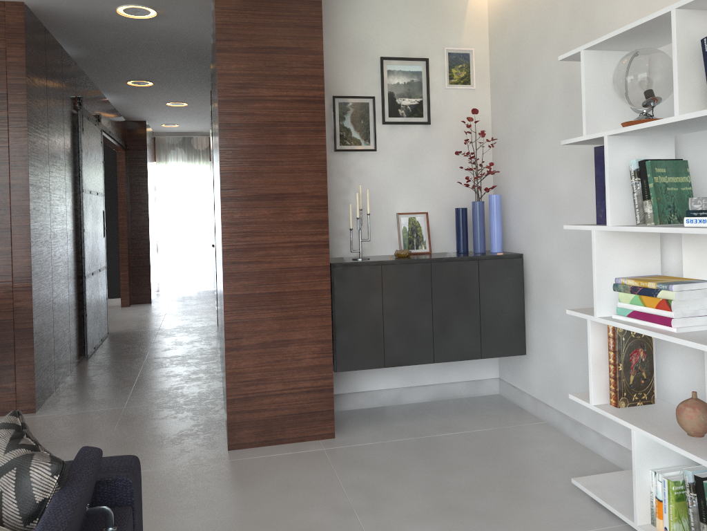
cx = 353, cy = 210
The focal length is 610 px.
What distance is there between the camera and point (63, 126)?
15.6 ft

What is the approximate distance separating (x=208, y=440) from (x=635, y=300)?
2238 mm

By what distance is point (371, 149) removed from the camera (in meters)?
3.70

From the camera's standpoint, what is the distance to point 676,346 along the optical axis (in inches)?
94.6

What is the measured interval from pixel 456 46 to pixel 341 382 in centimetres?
220

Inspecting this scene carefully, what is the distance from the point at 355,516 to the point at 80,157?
158 inches

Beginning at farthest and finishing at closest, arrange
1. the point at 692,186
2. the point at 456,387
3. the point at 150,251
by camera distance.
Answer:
the point at 150,251, the point at 456,387, the point at 692,186

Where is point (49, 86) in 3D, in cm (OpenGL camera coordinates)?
(-217, 89, -435)

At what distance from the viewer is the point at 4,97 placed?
376cm

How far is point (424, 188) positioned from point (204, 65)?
2.74 metres

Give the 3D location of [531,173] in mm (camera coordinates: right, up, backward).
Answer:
(1003, 213, -3440)

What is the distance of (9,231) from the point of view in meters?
3.76

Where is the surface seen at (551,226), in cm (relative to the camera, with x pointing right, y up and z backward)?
(106, -8, -326)

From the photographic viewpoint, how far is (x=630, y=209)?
2.32 metres

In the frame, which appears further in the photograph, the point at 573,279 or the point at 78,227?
the point at 78,227

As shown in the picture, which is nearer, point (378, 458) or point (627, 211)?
point (627, 211)

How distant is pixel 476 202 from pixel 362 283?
900mm

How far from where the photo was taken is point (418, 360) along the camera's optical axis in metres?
3.36

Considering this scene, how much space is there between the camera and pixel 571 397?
257 cm

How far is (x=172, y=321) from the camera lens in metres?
6.96

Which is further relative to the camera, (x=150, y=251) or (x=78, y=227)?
(x=150, y=251)

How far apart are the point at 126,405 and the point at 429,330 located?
2.02m

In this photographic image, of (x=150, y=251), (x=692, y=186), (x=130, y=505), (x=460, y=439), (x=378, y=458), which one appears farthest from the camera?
(x=150, y=251)
